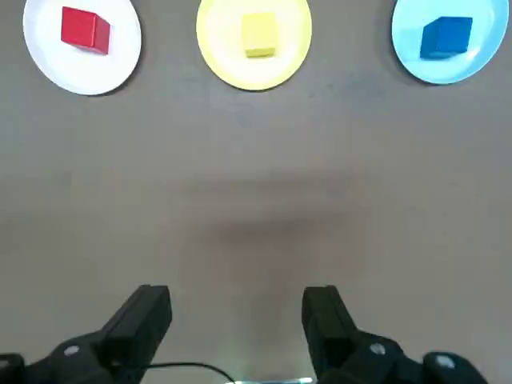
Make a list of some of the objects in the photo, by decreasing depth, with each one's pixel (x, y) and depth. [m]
1. white plate: [75, 70], 0.512 m
2. light blue plate: [490, 17], 0.504 m
3. yellow plate: [218, 22], 0.500 m
4. blue cube: [446, 37], 0.467 m
5. red cube: [82, 29], 0.460 m
6. yellow cube: [259, 30], 0.455 m

